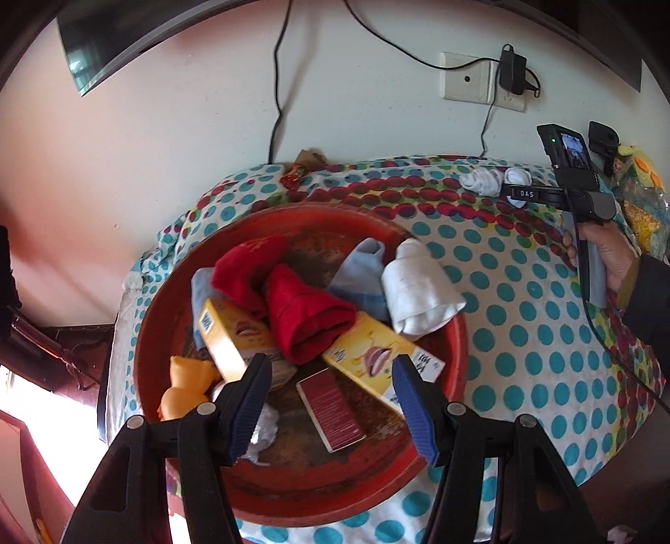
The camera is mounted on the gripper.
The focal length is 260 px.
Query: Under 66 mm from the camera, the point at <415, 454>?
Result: no
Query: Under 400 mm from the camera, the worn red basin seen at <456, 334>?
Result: yes
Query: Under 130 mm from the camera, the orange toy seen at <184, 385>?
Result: no
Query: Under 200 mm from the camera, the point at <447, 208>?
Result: no
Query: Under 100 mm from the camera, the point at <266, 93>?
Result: no
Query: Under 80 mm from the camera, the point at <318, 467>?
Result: no
